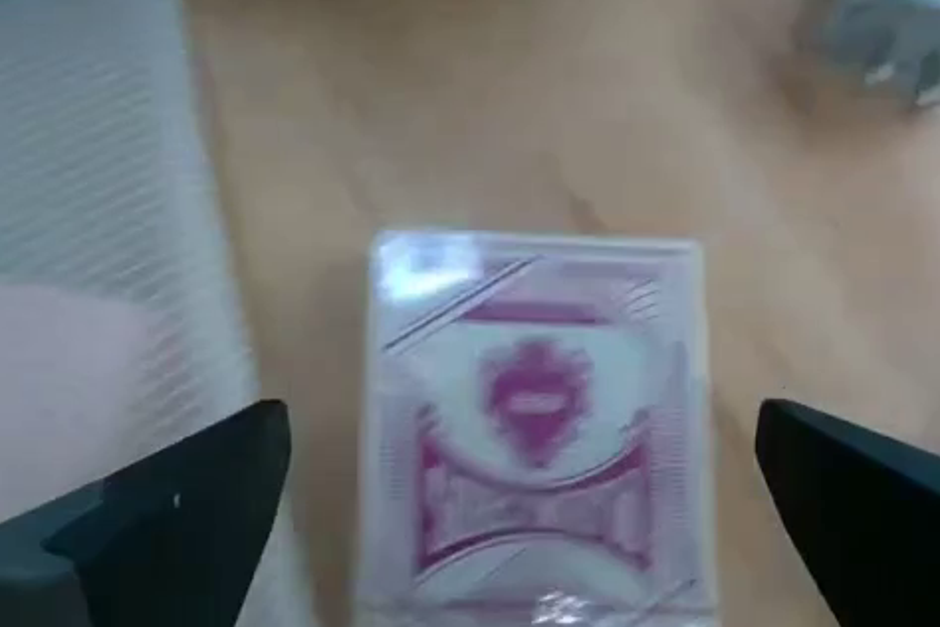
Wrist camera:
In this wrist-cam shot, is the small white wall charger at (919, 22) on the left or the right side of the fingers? right
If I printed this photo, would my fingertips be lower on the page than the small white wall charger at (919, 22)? yes
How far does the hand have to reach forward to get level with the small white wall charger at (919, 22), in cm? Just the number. 6.4
